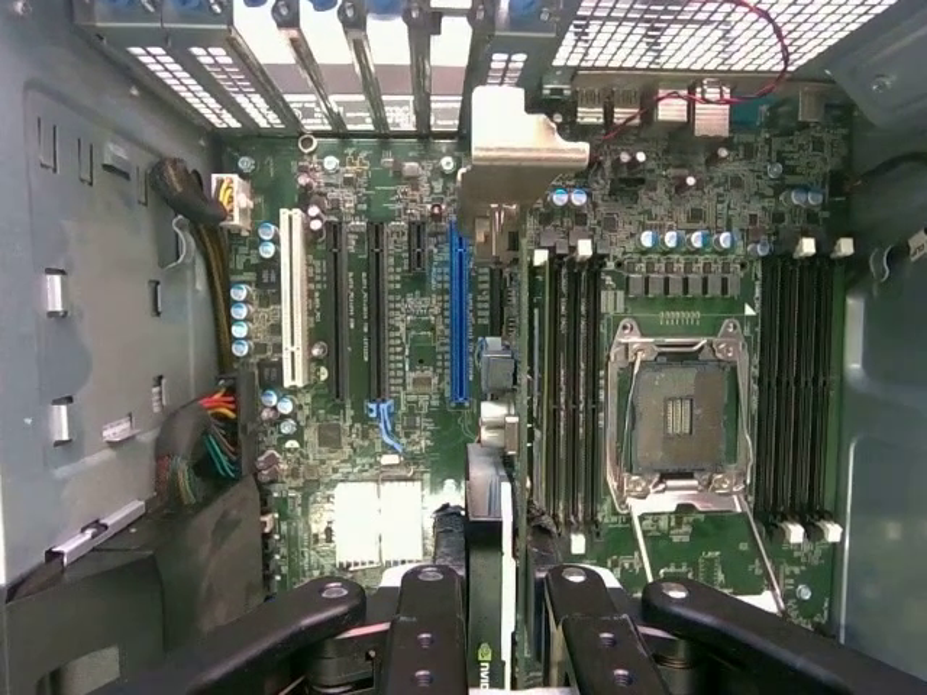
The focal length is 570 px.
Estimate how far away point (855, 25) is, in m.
0.213
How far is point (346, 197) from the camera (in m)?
0.286
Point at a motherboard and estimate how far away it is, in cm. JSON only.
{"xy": [642, 361], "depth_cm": 29.6}
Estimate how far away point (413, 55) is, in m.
0.197
